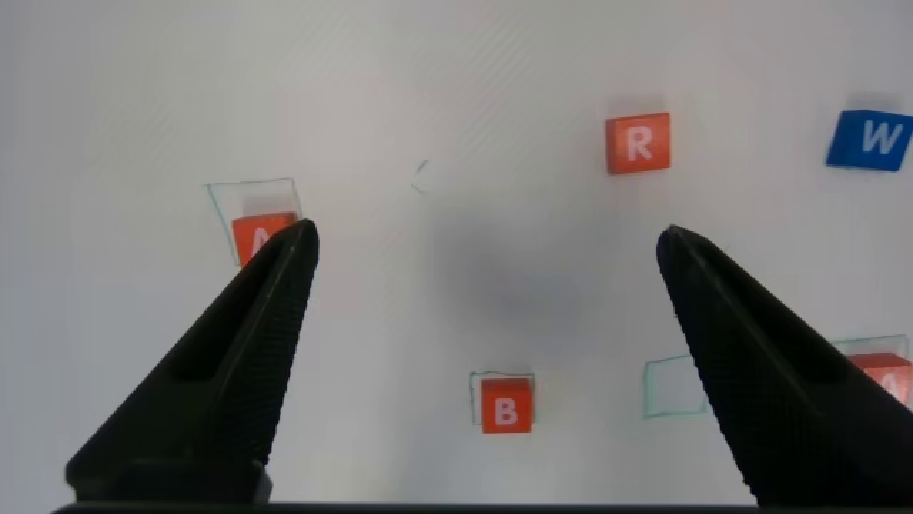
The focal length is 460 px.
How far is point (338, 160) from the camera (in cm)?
25.6
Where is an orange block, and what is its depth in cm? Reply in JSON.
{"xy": [638, 134], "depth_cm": 23.9}
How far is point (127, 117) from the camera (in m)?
0.249
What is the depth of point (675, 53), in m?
0.246
